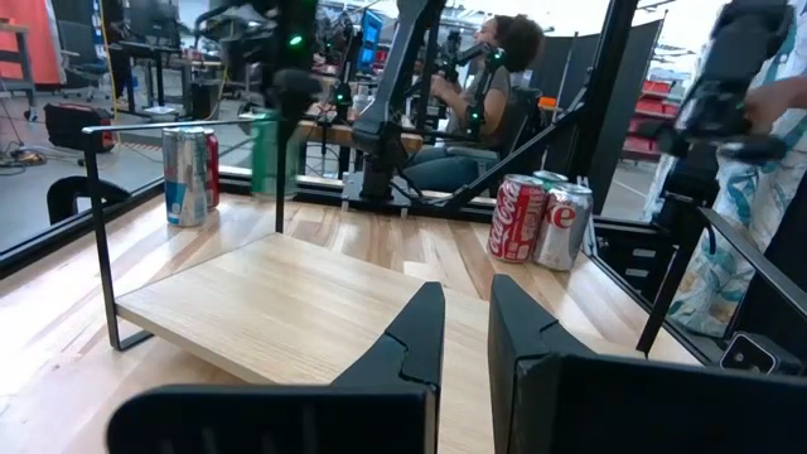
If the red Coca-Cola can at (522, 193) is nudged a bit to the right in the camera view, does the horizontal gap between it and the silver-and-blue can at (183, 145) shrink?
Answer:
no
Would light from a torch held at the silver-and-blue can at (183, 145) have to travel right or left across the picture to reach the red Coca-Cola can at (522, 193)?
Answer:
right
